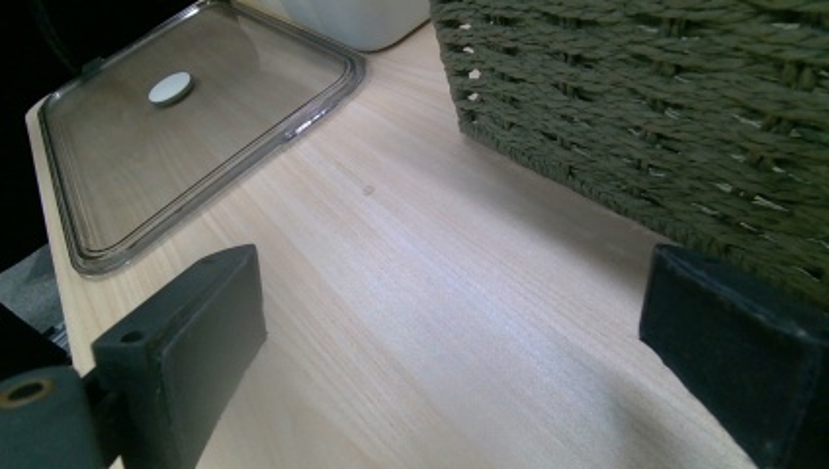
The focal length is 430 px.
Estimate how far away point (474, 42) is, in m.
0.15
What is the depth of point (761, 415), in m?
0.07
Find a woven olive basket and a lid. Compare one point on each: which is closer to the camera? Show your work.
Woven olive basket: pixel (652, 100), depth ≈ 11.4 cm
Lid: pixel (159, 126), depth ≈ 30.2 cm
Depths: 11.4 < 30.2
Closer to the camera: woven olive basket
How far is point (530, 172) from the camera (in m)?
0.18
